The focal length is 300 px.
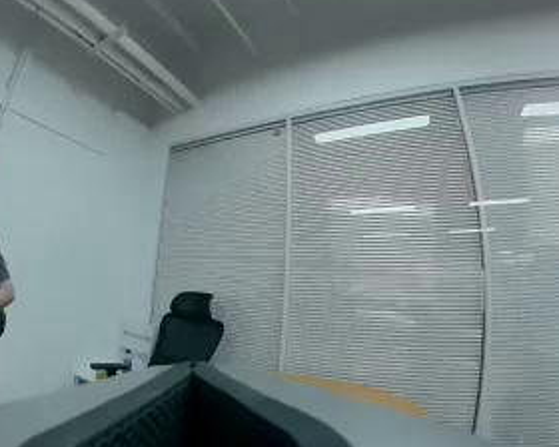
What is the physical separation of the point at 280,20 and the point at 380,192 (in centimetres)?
177.0

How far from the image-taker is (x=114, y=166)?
220.0cm

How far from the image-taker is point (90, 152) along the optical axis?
199.2 centimetres

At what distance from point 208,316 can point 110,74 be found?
218.4 centimetres

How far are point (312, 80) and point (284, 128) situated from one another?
43.1cm

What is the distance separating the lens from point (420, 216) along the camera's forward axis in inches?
67.12

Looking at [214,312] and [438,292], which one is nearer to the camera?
[438,292]

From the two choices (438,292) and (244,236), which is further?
(244,236)

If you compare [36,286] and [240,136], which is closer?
[36,286]

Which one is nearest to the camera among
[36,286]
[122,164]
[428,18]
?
[36,286]

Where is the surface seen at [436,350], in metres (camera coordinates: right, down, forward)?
(0.845, 0.652, 1.515)

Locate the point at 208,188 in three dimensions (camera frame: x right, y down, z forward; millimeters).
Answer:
(-541, -274, 2280)

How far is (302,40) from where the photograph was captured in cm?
226.6

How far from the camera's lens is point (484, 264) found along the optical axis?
152.4cm

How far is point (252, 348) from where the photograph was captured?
1.866 meters

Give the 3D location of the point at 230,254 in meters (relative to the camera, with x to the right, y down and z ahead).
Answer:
(-0.335, 0.217, 2.081)

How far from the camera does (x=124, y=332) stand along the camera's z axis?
7.150 ft

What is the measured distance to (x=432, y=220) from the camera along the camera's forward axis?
1.674 m

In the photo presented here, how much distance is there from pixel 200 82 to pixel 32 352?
262.4cm

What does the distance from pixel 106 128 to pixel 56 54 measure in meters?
0.719

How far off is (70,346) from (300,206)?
189.8 cm

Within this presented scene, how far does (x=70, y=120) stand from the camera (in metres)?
1.823

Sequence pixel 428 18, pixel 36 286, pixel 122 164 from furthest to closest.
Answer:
pixel 122 164 > pixel 428 18 > pixel 36 286
